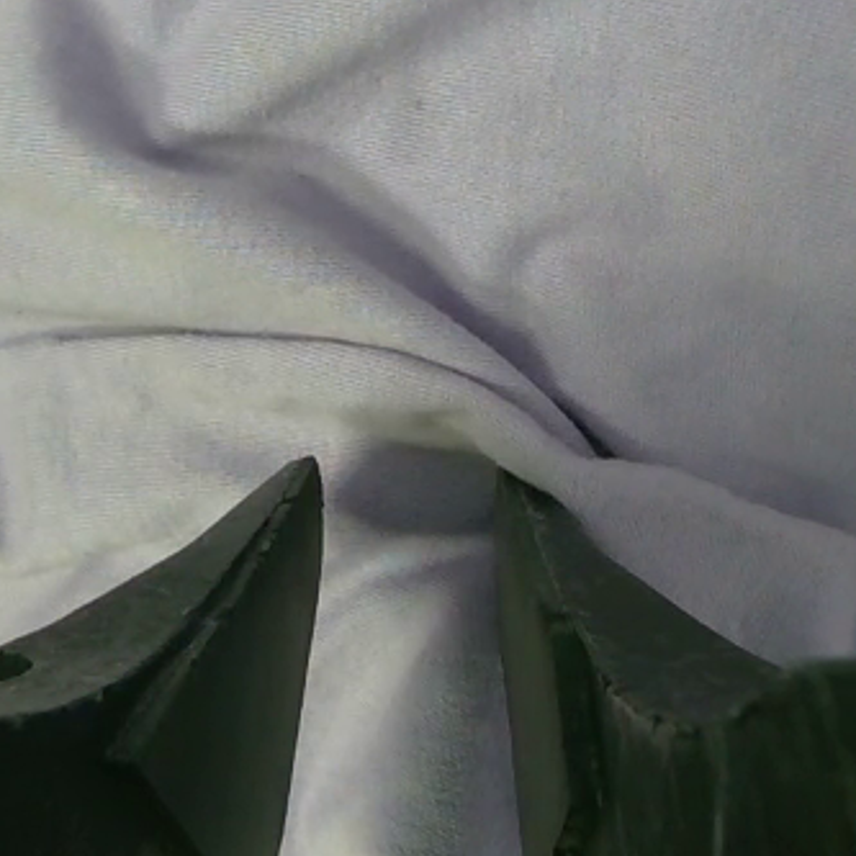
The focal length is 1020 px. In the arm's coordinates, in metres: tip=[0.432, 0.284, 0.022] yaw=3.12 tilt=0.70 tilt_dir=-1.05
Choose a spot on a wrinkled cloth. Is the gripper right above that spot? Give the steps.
Wrinkled cloth: pixel (109, 134)
Spot straight below the gripper: (428, 468)
Error right in the picture ~ -0.054 m
Error up in the picture ~ 0.050 m
Picture right, in the arm's axes = (cos(yaw), sin(yaw)) = (cos(3.12), sin(3.12)) = (-1.000, 0.022)
Picture up, in the arm's axes = (-sin(yaw), cos(yaw)) = (-0.022, -1.000)
Move = error right * picture right + error up * picture up = -0.054 * (-1.000, 0.022) + 0.050 * (-0.022, -1.000) = (0.053, -0.051) m
Goal = tip + move = (0.432, 0.284) + (0.053, -0.051) = (0.485, 0.233) m
Distance to move = sqrt(0.053**2 + (-0.051)**2) = 0.074 m
Lined up (within 0.02 m)? 0.074 >= 0.02, so no
